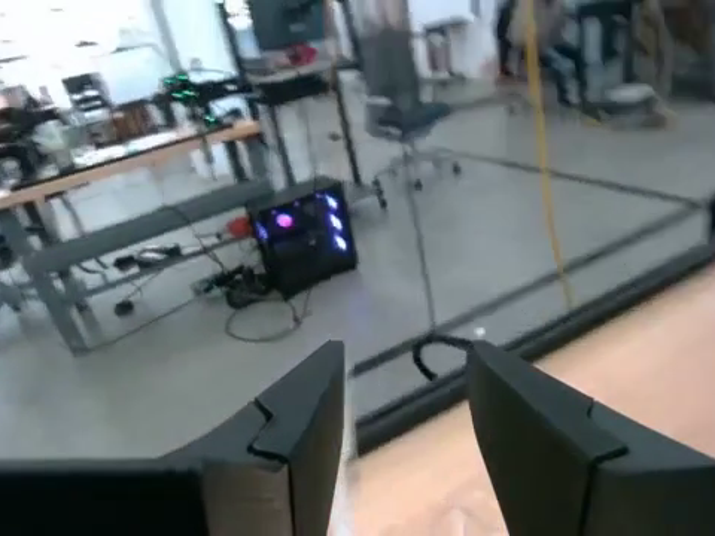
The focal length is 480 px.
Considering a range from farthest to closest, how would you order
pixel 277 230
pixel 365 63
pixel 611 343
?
pixel 365 63 > pixel 277 230 > pixel 611 343

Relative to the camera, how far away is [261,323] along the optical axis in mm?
2265

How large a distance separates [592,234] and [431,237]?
0.828m

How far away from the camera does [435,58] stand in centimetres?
500.1

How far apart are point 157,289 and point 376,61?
2.068 meters

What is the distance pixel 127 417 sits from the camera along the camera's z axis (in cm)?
183.8

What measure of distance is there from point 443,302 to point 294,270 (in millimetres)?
780

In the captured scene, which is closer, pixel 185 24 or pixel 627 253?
pixel 627 253

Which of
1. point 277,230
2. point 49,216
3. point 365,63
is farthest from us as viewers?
point 365,63

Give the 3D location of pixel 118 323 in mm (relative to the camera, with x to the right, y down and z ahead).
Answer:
(-1285, 300, 2581)

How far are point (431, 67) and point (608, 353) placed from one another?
16.906 feet

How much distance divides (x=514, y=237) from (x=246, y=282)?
4.706 feet

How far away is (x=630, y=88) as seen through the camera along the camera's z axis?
387.7 cm

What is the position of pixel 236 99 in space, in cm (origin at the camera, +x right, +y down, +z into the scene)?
(-67.5, -94.0, 268.5)

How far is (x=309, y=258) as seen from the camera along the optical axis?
245.6 centimetres

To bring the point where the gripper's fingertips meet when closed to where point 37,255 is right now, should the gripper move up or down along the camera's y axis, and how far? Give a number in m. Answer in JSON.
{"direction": "up", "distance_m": 0.077}

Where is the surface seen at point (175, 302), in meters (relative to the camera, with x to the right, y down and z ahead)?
(-1.009, 0.194, 2.664)

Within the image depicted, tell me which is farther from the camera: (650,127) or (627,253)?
(650,127)

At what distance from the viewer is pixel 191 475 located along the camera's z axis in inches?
1.38

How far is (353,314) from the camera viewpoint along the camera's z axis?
2167mm

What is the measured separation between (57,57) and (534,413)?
3.776 meters

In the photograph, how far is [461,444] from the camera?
35.1 centimetres

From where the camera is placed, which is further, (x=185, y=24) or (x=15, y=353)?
(x=185, y=24)

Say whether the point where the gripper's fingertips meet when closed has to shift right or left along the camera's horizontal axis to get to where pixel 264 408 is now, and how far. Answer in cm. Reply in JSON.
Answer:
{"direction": "left", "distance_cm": 2.4}

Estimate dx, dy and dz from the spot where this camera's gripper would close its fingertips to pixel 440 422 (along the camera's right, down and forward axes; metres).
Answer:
(0.054, 0.100, 0.265)

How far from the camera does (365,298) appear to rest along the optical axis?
2.283 metres

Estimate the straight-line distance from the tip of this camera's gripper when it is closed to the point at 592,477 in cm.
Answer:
5.5
